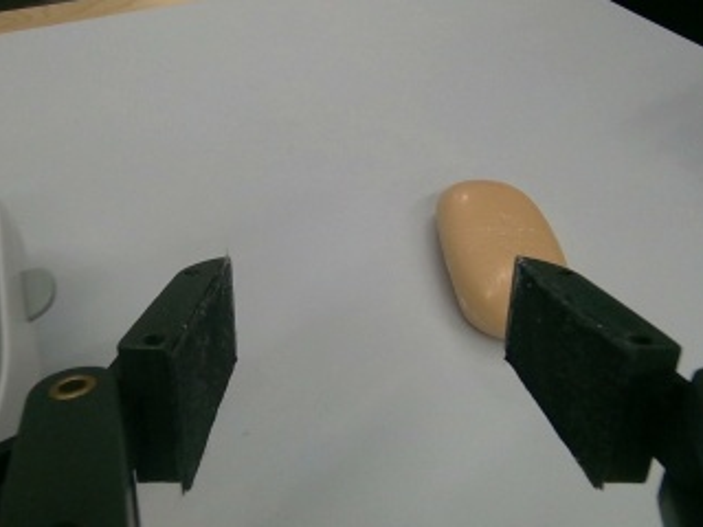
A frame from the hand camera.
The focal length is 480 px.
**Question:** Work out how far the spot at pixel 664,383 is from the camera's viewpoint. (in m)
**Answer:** 0.070 meters

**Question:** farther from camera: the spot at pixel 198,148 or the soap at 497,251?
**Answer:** The spot at pixel 198,148

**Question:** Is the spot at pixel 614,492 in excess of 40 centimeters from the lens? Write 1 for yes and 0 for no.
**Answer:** 0

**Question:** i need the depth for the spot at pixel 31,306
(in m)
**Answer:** 0.141 meters

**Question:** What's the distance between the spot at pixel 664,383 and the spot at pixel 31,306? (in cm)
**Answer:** 16.0 centimeters

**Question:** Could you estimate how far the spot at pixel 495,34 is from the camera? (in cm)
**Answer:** 41.4 centimeters

